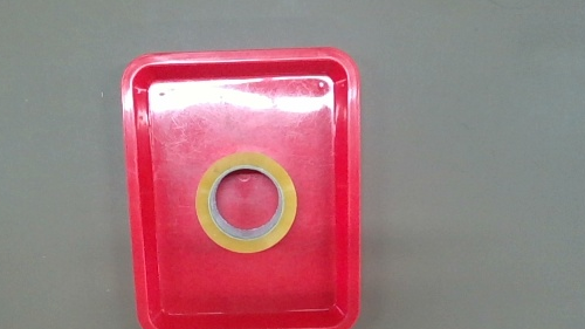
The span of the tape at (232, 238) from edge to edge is 11.1 centimeters.
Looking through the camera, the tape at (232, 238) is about 50.6 centimeters away.
